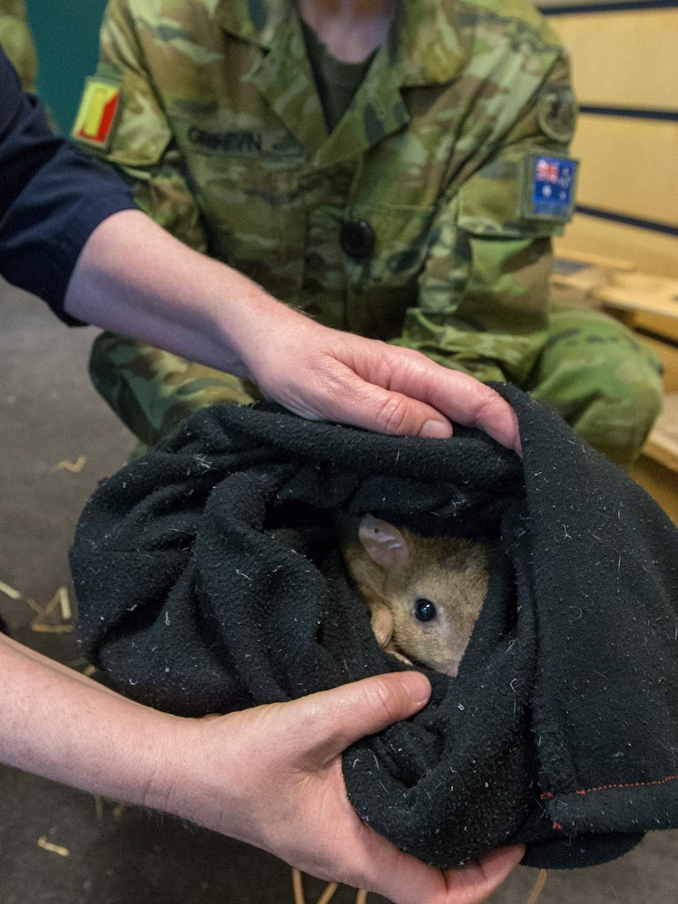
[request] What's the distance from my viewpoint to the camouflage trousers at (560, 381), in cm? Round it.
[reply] The depth is 100 centimeters.
